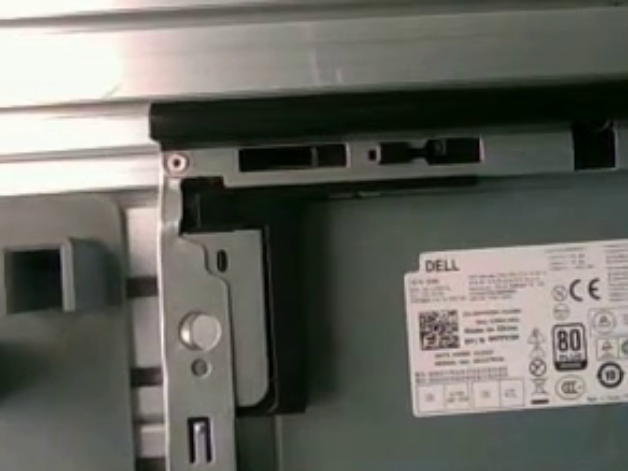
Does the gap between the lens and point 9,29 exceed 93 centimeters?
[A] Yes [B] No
[B] No
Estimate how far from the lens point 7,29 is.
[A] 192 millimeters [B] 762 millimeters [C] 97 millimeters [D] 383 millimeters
[D] 383 millimeters
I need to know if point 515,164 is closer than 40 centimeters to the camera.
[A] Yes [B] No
[A] Yes
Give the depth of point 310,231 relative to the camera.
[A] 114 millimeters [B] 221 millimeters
[B] 221 millimeters
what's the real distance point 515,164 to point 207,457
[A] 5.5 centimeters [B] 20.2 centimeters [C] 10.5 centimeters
[C] 10.5 centimeters
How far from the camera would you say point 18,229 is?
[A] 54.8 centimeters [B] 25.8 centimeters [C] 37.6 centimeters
[C] 37.6 centimeters
